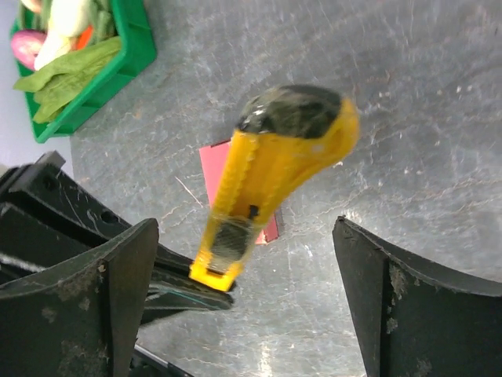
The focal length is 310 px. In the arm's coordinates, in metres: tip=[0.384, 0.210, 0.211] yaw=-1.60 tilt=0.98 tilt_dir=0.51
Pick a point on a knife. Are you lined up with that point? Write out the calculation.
Knife: pixel (274, 165)
Going straight down, the gripper lands at: (244, 226)
Offset right in the picture: about 0.039 m
Offset up in the picture: about 0.030 m
Picture right, in the arm's axes = (cos(yaw), sin(yaw)) = (cos(-1.60), sin(-1.60)) = (-0.029, -1.000)
Picture up, in the arm's axes = (-sin(yaw), cos(yaw)) = (1.000, -0.029)
Move = offset right * picture right + offset up * picture up = 0.039 * (-0.029, -1.000) + 0.030 * (1.000, -0.029) = (0.029, -0.040) m
New position = tip + move = (0.384, 0.210) + (0.029, -0.040) = (0.413, 0.170) m
Length of the move = sqrt(0.029^2 + (-0.040)^2) = 0.049 m
Lined up (within 0.02 m)? 0.049 >= 0.02, so no
